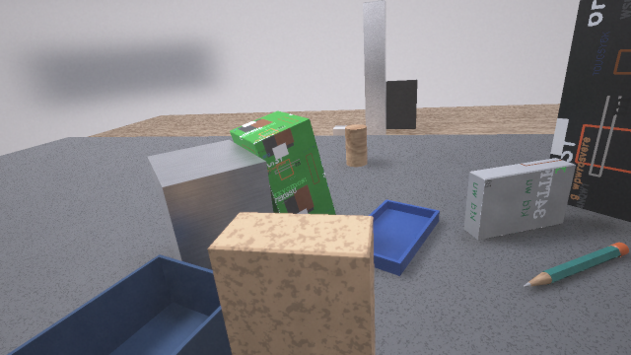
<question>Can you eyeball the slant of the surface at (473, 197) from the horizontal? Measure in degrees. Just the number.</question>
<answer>90</answer>
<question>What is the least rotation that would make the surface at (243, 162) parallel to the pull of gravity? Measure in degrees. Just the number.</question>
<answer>89</answer>
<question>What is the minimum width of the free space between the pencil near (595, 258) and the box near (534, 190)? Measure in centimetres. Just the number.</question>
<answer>4.1</answer>
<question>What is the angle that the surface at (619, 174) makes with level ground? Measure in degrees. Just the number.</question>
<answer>90</answer>
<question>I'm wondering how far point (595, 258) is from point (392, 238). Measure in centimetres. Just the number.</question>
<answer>13.3</answer>
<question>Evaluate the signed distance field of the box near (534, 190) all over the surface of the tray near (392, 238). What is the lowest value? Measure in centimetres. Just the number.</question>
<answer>2.2</answer>
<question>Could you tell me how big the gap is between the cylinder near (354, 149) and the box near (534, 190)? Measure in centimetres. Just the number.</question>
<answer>18.8</answer>
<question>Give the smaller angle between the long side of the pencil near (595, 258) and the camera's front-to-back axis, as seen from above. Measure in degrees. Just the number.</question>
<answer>72</answer>
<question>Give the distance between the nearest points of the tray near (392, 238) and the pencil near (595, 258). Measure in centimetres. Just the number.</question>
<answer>7.1</answer>
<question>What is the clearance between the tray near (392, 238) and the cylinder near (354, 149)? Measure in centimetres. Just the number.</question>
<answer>12.9</answer>
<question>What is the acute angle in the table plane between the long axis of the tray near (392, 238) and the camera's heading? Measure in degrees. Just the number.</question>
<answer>38</answer>
